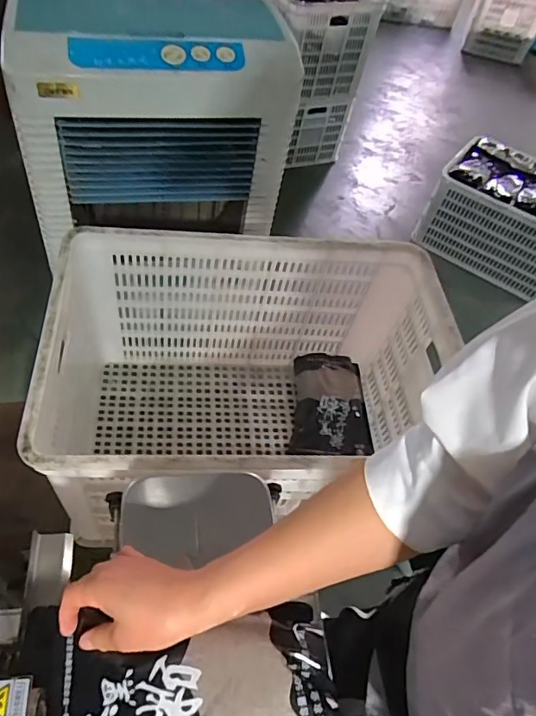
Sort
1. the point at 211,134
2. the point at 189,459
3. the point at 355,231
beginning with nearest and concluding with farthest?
1. the point at 189,459
2. the point at 211,134
3. the point at 355,231

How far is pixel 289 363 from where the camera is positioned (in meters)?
1.132

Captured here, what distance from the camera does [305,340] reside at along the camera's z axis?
42.50 inches

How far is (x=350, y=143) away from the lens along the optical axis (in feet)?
8.956

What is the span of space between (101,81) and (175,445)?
73.7 centimetres

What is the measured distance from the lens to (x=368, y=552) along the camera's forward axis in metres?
0.368

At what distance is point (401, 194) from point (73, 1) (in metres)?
1.845

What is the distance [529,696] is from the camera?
213 mm

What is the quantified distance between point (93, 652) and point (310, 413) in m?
0.701

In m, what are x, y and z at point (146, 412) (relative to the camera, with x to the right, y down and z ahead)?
(-0.257, 0.115, 0.995)

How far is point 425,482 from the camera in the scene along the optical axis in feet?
1.115

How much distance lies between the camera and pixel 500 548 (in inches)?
11.09

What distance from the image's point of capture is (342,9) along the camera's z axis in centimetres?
202.6

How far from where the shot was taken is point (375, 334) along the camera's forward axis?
108.1 cm

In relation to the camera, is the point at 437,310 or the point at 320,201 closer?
the point at 437,310

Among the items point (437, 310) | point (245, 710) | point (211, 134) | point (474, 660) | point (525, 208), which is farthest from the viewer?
point (525, 208)

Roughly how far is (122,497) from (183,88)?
883 millimetres

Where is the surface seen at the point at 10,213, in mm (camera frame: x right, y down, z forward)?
(-1035, -577, 1875)

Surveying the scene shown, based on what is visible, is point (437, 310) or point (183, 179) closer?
point (437, 310)

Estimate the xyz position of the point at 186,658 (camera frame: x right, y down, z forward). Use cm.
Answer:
(-6.6, 23.9, 37.4)

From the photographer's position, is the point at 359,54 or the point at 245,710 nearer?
the point at 245,710

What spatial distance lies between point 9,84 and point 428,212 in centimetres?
170.9

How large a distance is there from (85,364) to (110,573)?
71.2 centimetres
